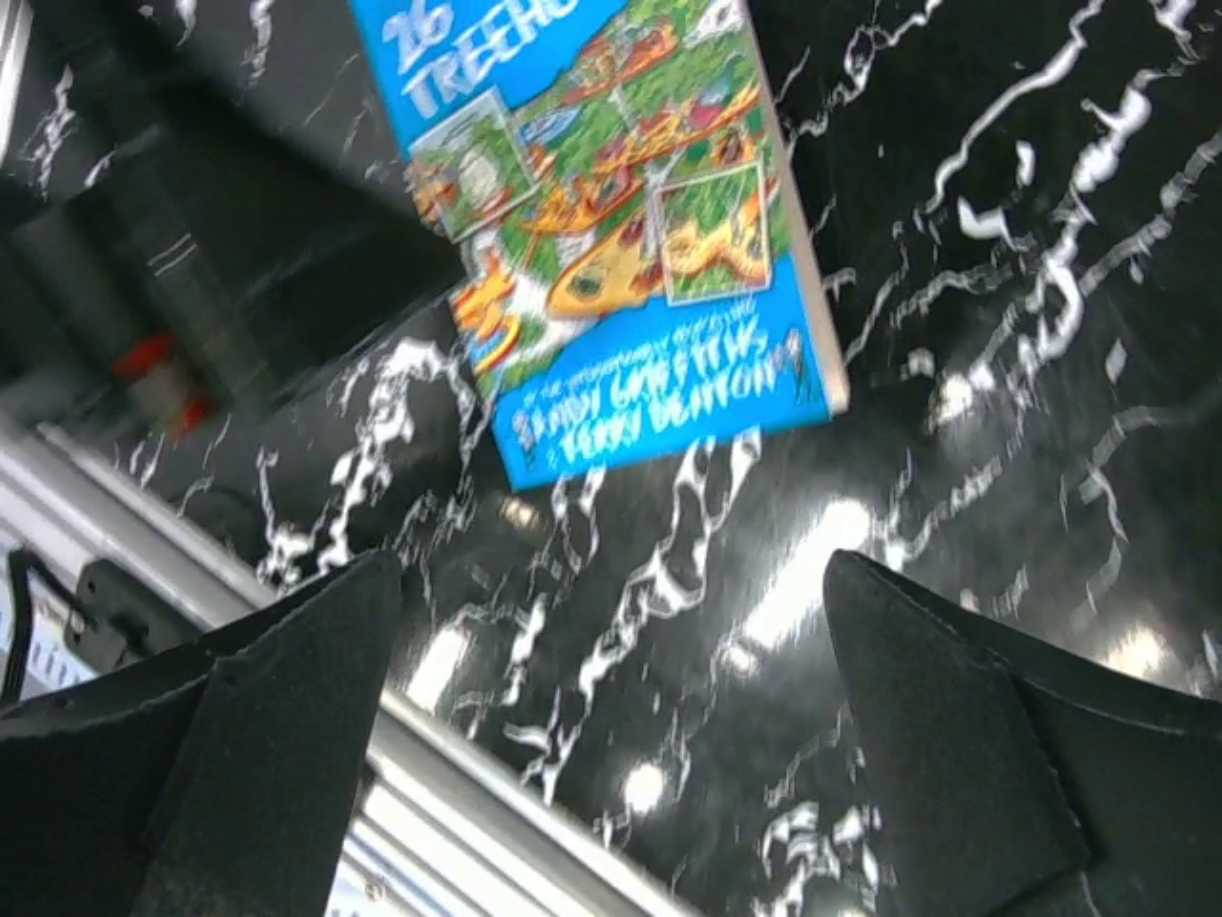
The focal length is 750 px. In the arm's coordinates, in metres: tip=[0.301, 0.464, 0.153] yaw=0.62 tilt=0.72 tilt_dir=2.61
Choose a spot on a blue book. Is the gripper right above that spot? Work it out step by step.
Blue book: at (592, 142)
Going straight down, the gripper lands at: (743, 438)
Gap right in the image ≈ -0.048 m
Gap up in the image ≈ 0.103 m
Image right, in the arm's axes = (cos(yaw), sin(yaw)) = (cos(0.62), sin(0.62)) = (0.814, 0.581)
Image up, in the arm's axes = (-sin(yaw), cos(yaw)) = (-0.581, 0.814)
Move = gap right * image right + gap up * image up = -0.048 * (0.814, 0.581) + 0.103 * (-0.581, 0.814) = (-0.099, 0.056) m
Goal = tip + move = (0.301, 0.464) + (-0.099, 0.056) = (0.202, 0.520) m
Length of the move = sqrt((-0.099)^2 + 0.056^2) = 0.114 m
Lined up (within 0.02 m)? 0.114 >= 0.02, so no
